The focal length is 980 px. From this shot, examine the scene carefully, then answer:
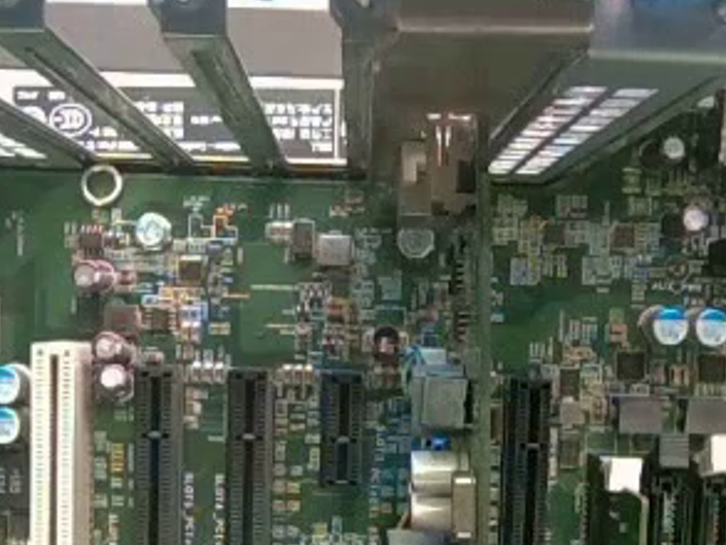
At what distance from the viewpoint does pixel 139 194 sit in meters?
0.219

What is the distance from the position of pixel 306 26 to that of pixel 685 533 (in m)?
0.155

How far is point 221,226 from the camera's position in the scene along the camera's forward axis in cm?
21.9

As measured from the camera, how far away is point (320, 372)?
21.6 cm

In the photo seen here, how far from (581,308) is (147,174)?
0.102 metres

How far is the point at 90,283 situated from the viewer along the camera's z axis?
0.211 m

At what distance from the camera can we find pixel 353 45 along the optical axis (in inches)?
4.58

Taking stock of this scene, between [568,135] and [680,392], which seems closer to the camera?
[568,135]

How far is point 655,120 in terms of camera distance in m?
0.147

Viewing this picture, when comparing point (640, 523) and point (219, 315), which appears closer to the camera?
point (640, 523)

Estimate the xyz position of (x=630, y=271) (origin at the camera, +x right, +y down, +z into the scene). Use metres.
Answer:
(0.060, 0.000, 0.219)

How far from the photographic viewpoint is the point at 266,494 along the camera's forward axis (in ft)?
0.708

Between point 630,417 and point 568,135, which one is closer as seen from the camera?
point 568,135

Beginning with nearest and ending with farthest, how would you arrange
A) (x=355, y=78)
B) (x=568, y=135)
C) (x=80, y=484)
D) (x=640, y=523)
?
(x=355, y=78) < (x=568, y=135) < (x=640, y=523) < (x=80, y=484)

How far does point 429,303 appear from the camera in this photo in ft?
0.718

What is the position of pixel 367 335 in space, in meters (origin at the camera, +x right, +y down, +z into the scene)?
(0.001, 0.014, 0.218)

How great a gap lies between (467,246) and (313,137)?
0.050 meters

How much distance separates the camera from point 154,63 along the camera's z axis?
12.9cm

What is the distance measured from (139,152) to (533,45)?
0.367 ft

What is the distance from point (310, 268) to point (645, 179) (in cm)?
7.7

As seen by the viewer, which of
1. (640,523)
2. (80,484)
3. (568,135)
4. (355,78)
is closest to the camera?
(355,78)

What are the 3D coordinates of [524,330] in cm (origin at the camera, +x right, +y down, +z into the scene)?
(3.6, 1.3, 21.9)

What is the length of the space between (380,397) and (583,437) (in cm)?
4.7
